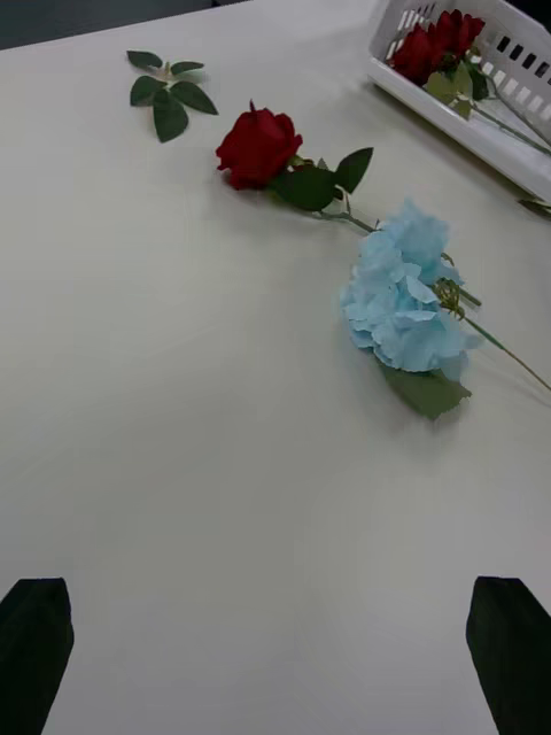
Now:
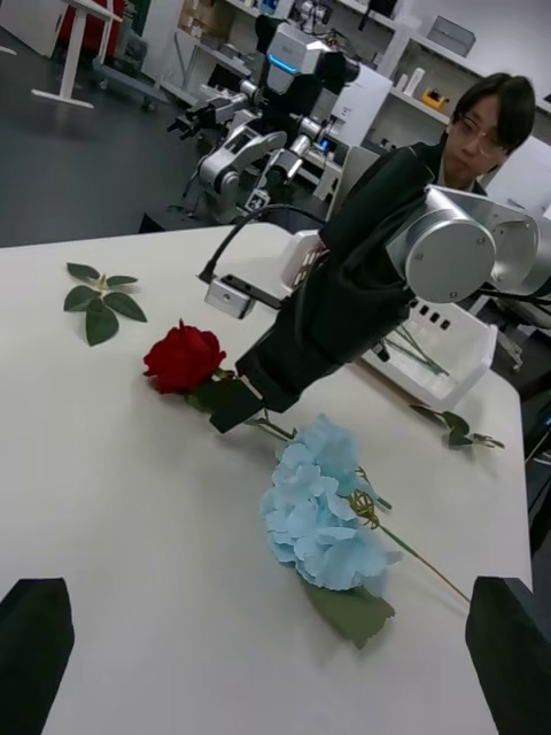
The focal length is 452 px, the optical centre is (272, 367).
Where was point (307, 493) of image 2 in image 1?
[387, 281]
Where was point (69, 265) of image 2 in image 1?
[129, 54]
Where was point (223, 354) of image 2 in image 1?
[299, 138]
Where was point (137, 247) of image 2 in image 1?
[199, 25]
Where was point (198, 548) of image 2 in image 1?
[279, 332]
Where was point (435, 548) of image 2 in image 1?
[524, 343]
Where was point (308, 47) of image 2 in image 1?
out of view
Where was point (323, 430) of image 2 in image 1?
[407, 215]
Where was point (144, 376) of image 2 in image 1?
[217, 171]
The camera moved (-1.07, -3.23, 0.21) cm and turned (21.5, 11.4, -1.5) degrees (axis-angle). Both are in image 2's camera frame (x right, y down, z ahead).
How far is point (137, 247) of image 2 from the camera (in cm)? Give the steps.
Same point in image 1: (199, 25)
Lens distortion: too large to triangulate
Depth ≈ 70.1 cm
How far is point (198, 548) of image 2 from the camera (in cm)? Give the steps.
Same point in image 1: (279, 332)
Lens distortion: small
Without the rotation = (279, 332) rotated by (-21.5, -11.4, 1.5) degrees = (184, 506)
Disparity in y = 506 - 548 = -42 px
Pixels from centre = 506 - 367 = 139 px
Depth = (focal length · move down - pixels from centre · move ahead) / disparity = (452 · (-3.23) - 139 · 0.21) / (-42) = (-1459.96 - 29.19) / (-42) = -1489.15 / (-42) = 35.5 cm
